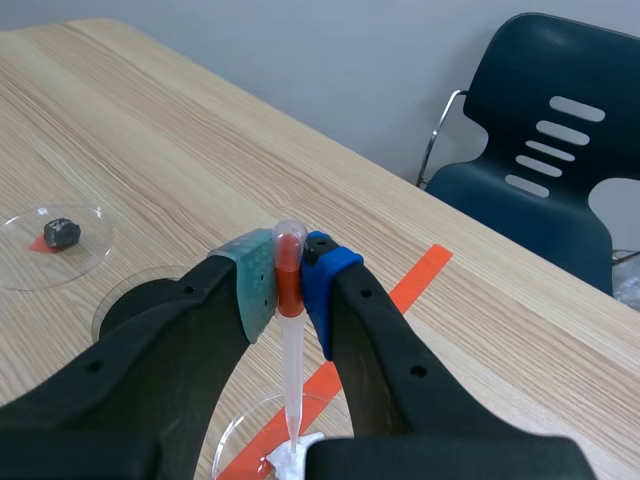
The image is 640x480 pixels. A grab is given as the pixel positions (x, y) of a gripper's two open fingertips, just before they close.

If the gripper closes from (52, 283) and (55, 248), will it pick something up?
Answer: No

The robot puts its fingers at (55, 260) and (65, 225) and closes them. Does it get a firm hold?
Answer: Yes

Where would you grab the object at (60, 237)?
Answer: [[33, 244], [96, 232]]

